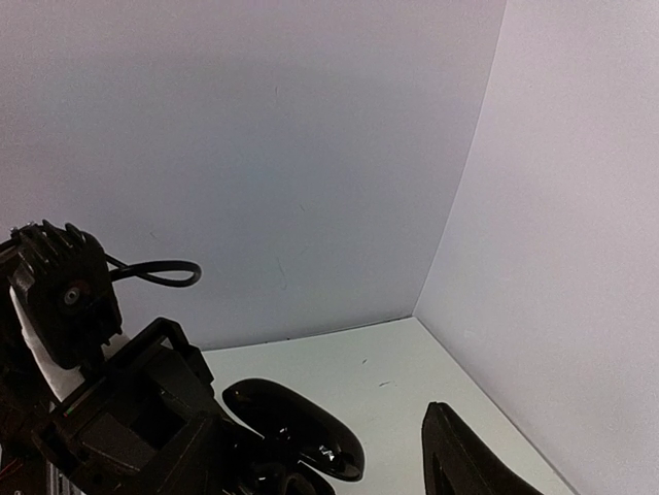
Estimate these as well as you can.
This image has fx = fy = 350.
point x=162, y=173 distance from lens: 443 mm
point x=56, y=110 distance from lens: 335 mm
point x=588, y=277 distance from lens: 447 mm
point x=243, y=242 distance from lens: 551 mm
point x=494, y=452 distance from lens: 489 mm
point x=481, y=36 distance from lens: 534 mm
